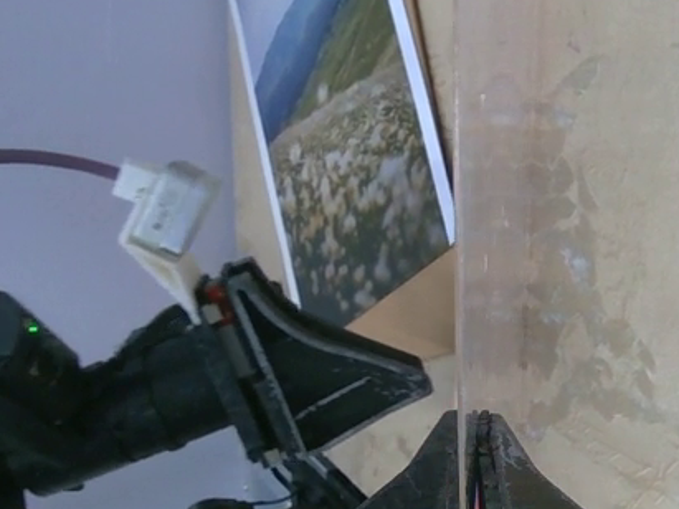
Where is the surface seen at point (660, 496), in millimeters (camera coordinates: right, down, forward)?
(144, 110, 298)

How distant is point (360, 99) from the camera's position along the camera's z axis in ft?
1.738

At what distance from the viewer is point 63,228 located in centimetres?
80.4

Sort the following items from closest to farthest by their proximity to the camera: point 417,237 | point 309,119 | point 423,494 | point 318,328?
1. point 423,494
2. point 318,328
3. point 417,237
4. point 309,119

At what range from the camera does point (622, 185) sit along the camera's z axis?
30.9 centimetres

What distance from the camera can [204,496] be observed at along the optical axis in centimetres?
91.5

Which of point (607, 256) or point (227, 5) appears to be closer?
point (607, 256)

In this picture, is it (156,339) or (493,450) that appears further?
(156,339)

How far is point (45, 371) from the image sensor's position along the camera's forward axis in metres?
0.333

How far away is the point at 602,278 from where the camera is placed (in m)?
0.323

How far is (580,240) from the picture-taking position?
0.336 metres

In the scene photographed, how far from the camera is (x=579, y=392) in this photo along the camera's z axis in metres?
0.343

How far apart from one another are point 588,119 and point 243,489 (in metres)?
0.750

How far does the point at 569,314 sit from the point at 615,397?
0.159ft

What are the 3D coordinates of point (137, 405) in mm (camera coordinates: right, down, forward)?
(-94, 73, 363)

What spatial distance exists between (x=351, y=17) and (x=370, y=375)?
0.902ft

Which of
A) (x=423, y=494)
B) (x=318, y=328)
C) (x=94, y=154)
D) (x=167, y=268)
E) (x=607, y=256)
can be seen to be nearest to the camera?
(x=423, y=494)

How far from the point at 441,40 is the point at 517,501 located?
0.390 m

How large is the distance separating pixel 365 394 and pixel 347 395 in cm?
1.0

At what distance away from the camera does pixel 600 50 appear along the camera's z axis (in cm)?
31.5

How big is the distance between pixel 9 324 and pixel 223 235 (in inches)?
21.72

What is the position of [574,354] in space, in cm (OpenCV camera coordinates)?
(11.7, 5.0, 34.5)

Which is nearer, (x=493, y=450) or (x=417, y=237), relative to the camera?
(x=493, y=450)
